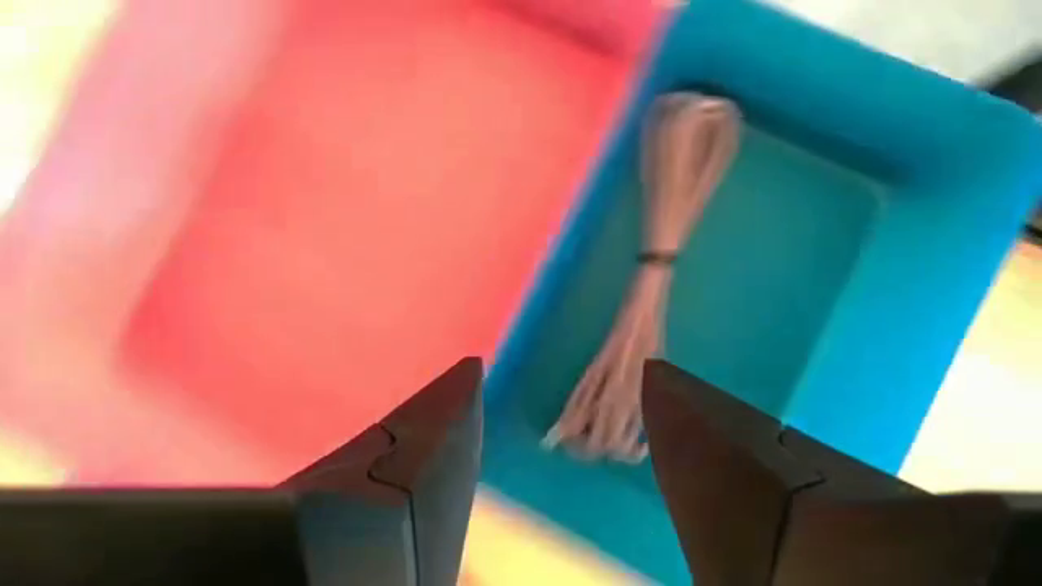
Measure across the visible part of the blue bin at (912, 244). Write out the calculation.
Actual size ≈ 13.4 cm
Edge pixels: (579, 211), (934, 395)
Size in pixels = √((934 - 579)² + (395 - 211)²) = 400 px
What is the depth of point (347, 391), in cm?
24.7
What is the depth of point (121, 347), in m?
0.26
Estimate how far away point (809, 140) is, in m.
0.23
